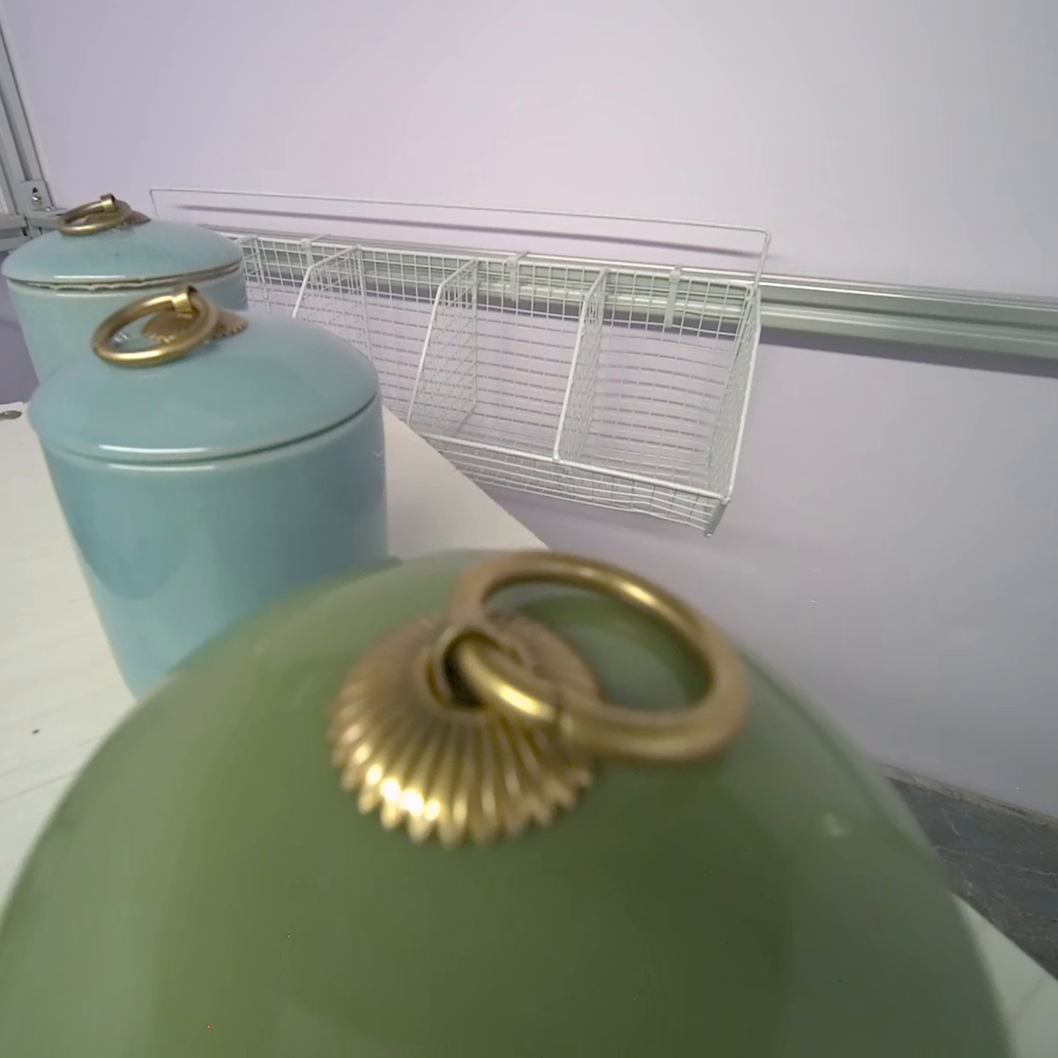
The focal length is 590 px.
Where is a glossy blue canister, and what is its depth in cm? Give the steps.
Location: (208, 431)
Opposite edges: (68, 523), (381, 412)
Size in pixels = √((381 − 68)² + (523 − 412)²) = 332 px
Physical size ≈ 6.8 cm
Distance = focal length × physical size ÷ size in pixels = 590 × 6.8 ÷ 332 = 12.1 cm
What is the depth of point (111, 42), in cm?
54.8
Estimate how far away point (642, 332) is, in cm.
48.6
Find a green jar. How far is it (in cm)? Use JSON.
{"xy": [719, 905], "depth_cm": 9.0}
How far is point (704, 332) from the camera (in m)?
0.463
